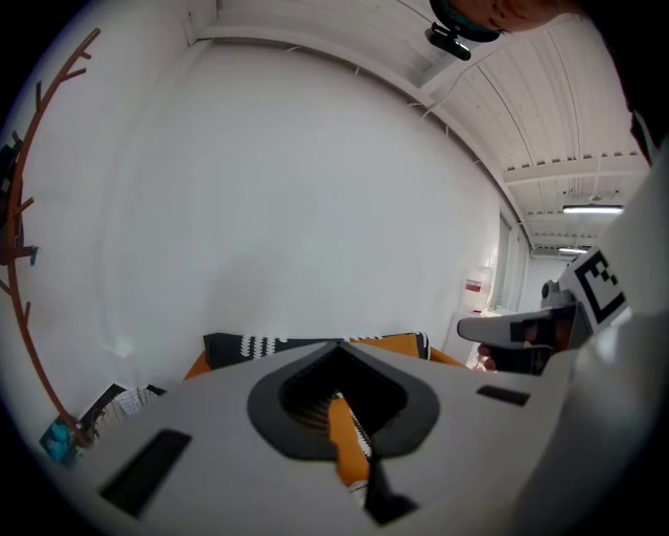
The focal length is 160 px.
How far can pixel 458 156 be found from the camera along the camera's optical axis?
1246mm

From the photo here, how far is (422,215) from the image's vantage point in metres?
1.080

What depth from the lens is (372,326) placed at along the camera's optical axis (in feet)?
3.330

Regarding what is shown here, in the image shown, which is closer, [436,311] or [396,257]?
[396,257]

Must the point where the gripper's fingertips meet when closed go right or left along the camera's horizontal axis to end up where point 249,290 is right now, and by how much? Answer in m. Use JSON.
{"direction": "left", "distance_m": 0.444}

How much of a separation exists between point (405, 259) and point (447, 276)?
59.8cm

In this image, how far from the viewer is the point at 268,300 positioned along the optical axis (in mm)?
772

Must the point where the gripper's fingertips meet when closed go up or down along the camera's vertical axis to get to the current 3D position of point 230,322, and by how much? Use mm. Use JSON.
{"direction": "down", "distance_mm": 231}

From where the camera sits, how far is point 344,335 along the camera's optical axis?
3.105 ft

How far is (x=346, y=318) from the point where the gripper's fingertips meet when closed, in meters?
0.869

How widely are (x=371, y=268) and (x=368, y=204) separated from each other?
0.394m

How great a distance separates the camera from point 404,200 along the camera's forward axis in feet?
3.295

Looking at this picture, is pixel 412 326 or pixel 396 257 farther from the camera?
pixel 412 326

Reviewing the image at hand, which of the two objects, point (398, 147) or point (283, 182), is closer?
point (283, 182)

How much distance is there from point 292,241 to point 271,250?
0.380 feet

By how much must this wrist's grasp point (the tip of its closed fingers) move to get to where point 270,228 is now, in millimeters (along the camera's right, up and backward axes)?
(-334, 252, -629)

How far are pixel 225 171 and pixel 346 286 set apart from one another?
35.51 inches

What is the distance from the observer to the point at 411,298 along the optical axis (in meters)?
1.116

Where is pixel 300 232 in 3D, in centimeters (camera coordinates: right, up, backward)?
(-18.2, 18.5, -79.4)

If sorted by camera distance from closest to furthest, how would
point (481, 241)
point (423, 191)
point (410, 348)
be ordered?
point (410, 348) → point (423, 191) → point (481, 241)

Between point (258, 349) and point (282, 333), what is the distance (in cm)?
15.3

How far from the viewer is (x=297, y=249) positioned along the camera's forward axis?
79.8cm

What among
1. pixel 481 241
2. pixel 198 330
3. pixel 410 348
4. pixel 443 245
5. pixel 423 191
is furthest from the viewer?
pixel 481 241

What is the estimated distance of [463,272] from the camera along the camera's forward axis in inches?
53.90

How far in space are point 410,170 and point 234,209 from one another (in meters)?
1.194

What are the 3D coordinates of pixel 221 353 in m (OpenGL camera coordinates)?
(-0.570, -0.423, -0.627)

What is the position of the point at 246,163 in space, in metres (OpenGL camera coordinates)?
(-0.453, 0.530, -0.648)
